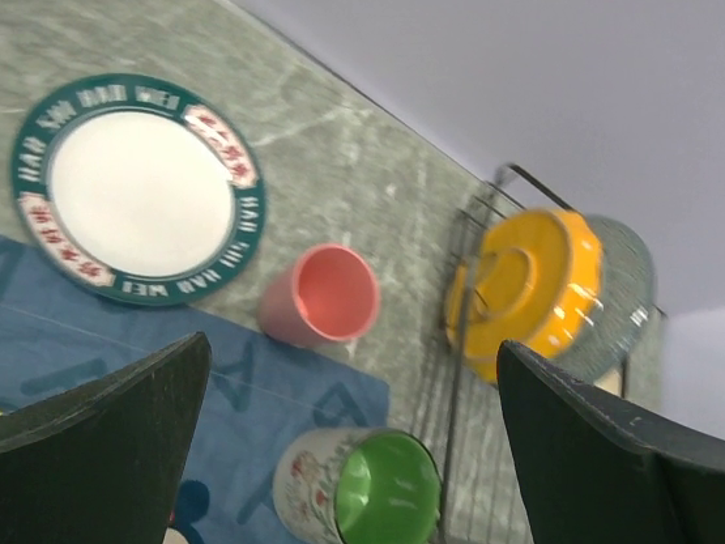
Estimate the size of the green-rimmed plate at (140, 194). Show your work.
Real size ≈ 19.8 cm
Edge pixels: (67, 84), (209, 292)
Size in pixels = √((209 - 67)² + (292 - 84)²) = 252 px
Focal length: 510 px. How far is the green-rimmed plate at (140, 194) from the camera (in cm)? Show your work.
Distance = focal length · real size / size in pixels = 510 · 19.8 / 252 = 40.1 cm
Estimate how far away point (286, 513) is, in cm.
42.6
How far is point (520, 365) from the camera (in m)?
0.125
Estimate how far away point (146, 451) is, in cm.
10.9
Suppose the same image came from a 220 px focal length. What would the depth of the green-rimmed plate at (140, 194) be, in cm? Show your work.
Distance = focal length · real size / size in pixels = 220 · 19.8 / 252 = 17.3 cm
